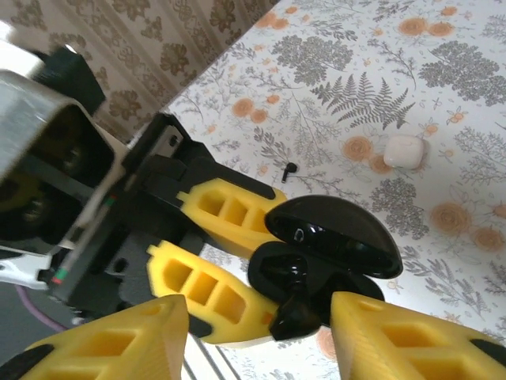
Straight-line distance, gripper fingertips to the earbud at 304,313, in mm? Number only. 14
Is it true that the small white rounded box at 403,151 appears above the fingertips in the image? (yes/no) Yes
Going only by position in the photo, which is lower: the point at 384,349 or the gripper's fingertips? The point at 384,349
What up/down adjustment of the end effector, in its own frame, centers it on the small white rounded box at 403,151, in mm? 50 down
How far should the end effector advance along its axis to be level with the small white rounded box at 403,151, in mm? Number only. 306
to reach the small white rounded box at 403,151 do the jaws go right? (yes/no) Yes
